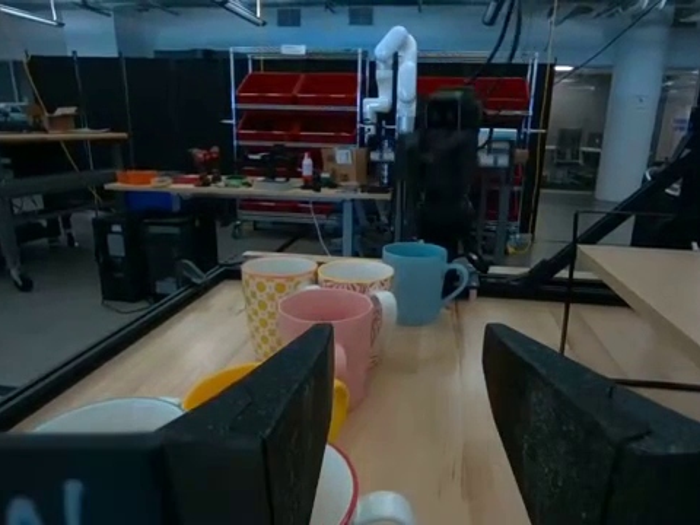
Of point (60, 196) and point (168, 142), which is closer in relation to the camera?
point (60, 196)

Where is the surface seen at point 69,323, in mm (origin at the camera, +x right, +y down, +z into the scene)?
(-1805, 391, 3112)

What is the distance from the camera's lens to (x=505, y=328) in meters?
0.100

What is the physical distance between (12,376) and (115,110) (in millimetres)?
3248

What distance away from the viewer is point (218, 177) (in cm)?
363.3

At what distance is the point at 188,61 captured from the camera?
15.556ft

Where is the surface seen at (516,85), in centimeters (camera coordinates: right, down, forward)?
(129.4, -137.1, 358.7)

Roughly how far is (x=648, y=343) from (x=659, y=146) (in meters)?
5.037

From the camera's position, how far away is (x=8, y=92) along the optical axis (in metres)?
5.048

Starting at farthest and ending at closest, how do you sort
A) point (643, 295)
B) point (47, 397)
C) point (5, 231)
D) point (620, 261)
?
point (5, 231) > point (47, 397) > point (620, 261) > point (643, 295)

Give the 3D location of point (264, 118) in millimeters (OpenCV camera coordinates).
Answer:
(-878, -1490, 4957)

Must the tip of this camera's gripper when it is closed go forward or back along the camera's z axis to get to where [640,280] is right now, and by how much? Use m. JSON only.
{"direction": "forward", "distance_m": 0.258}

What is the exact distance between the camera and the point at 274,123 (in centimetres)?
497.0

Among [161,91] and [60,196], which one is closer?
[60,196]

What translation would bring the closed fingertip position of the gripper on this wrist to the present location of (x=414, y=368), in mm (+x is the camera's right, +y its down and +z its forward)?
(58, 99, 420)

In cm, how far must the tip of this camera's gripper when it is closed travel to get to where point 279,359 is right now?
3.7

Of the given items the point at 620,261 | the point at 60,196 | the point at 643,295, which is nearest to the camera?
the point at 643,295

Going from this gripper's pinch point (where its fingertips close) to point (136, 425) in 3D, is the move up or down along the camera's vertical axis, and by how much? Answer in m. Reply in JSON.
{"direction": "down", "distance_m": 0.073}

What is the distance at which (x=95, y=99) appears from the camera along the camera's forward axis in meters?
4.848

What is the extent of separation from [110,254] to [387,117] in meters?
2.218

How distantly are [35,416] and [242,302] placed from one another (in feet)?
1.110

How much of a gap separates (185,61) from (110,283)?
2.446 meters

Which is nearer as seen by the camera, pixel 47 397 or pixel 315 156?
pixel 47 397

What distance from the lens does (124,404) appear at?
0.910 ft

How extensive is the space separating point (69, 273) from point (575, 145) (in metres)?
4.918

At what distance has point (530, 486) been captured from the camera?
82 mm

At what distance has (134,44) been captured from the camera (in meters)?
5.103
